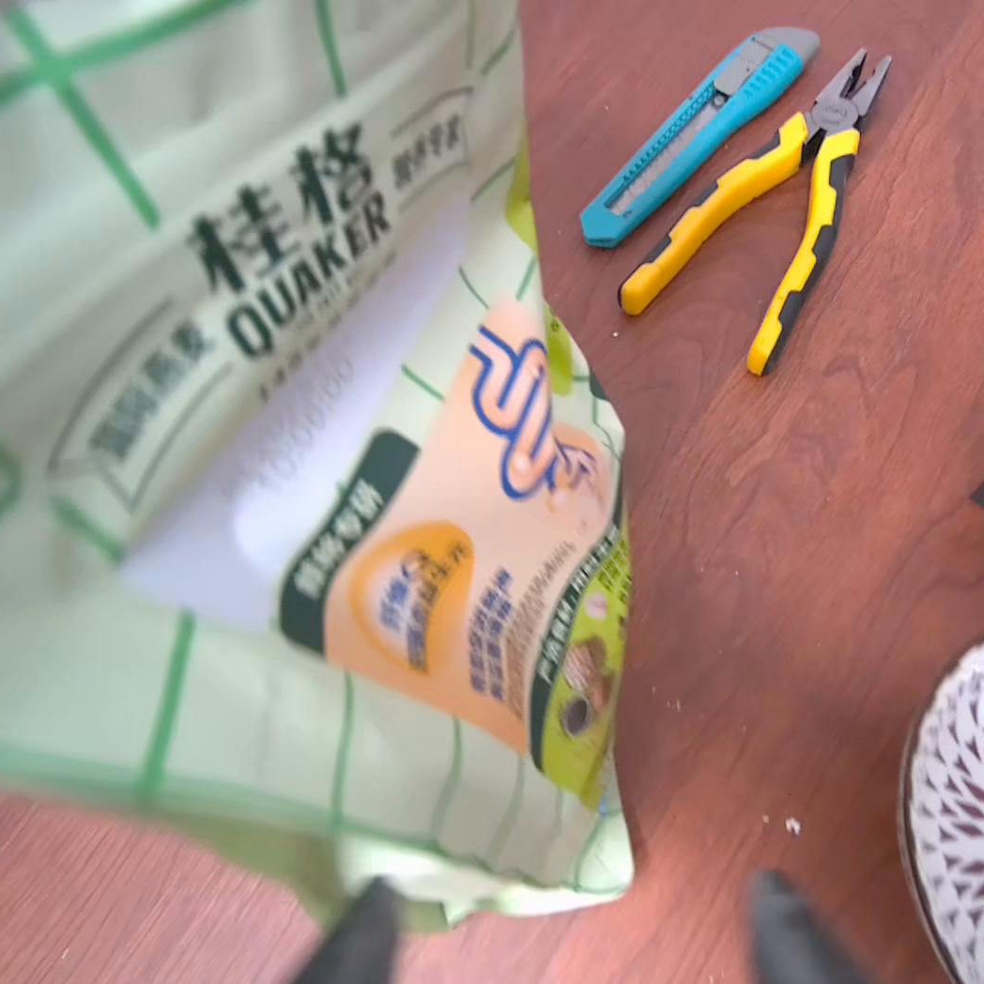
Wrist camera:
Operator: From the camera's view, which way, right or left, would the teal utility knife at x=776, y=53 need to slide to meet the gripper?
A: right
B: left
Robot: B
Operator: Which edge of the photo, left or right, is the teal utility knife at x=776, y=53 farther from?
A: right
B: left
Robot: B
